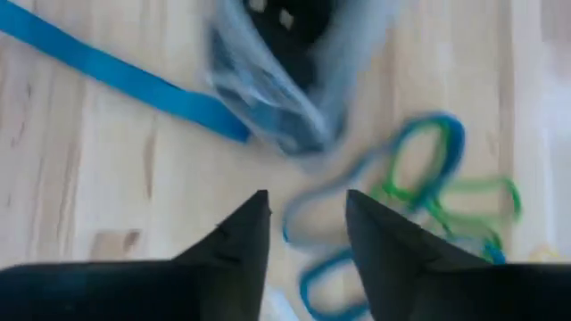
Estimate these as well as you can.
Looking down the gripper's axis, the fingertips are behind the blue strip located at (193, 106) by 4 inches.
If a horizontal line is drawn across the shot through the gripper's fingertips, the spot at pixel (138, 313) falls below it.
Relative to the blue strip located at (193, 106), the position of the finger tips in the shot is lower.
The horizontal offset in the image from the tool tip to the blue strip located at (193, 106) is 3 inches to the left.
